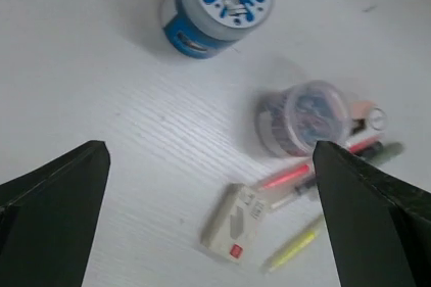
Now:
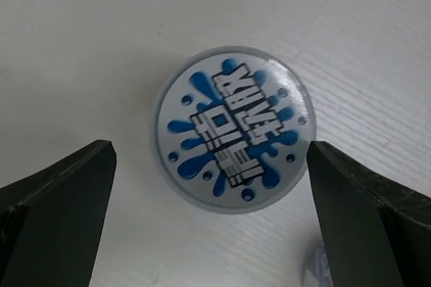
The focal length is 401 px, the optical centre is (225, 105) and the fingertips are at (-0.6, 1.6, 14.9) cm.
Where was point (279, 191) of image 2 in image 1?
[253, 25]
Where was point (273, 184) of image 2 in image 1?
[250, 20]
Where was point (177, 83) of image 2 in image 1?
out of view
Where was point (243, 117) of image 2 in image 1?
out of view
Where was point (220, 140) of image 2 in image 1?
out of view
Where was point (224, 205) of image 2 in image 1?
[225, 25]
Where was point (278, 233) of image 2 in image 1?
[233, 94]
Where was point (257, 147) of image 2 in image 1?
out of view
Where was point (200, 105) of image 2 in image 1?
out of view
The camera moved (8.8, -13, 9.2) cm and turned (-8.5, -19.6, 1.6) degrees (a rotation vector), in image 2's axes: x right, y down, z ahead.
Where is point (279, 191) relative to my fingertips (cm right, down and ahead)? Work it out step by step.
Match in image 1: (253, 25)
Lens distortion: small
Without the rotation = (253, 25) rotated by (8.5, 19.6, -1.6) degrees = (402, -53)
Shift in y = -53 − 191 = -244 px
Pixels from centre = -53 − 105 = -158 px
Depth = (focal length × move down − pixels from centre × move ahead) ÷ shift = (401 × (-13) − (-158) × 9.2) ÷ (-244) = (-5213 − (-1453.6)) ÷ (-244) = -3759.4 ÷ (-244) = 15.4 cm
Right of the camera = (x − centre x) × depth ÷ focal length = (279 − 225) × 15.4 ÷ 401 = 2.1 cm
Down from the camera = (y − centre y) × depth ÷ focal length = (191 − 105) × 15.4 ÷ 401 = 3.3 cm
From the fingertips = (right, down, depth) − fingertips = (2.1, 3.3, 15.4) − (-0.6, 1.6, 14.9) = (2.7, 1.7, 0.5) cm
Between the fingers? maybe
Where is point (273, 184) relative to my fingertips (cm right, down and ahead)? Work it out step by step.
Match in image 1: (250, 20)
Lens distortion: small
Without the rotation = (250, 20) rotated by (8.5, 19.6, -1.6) degrees = (398, -59)
Shift in y = -59 − 184 = -243 px
Pixels from centre = -59 − 105 = -164 px
Depth = (focal length × move down − pixels from centre × move ahead) ÷ shift = (401 × (-13) − (-164) × 9.2) ÷ (-243) = (-5213 − (-1508.8)) ÷ (-243) = -3704.2 ÷ (-243) = 15.2 cm
Right of the camera = (x − centre x) × depth ÷ focal length = (273 − 225) × 15.2 ÷ 401 = 1.8 cm
Down from the camera = (y − centre y) × depth ÷ focal length = (184 − 105) × 15.2 ÷ 401 = 3.0 cm
From the fingertips = (right, down, depth) − fingertips = (1.8, 3.0, 15.2) − (-0.6, 1.6, 14.9) = (2.4, 1.4, 0.3) cm
Between the fingers? maybe
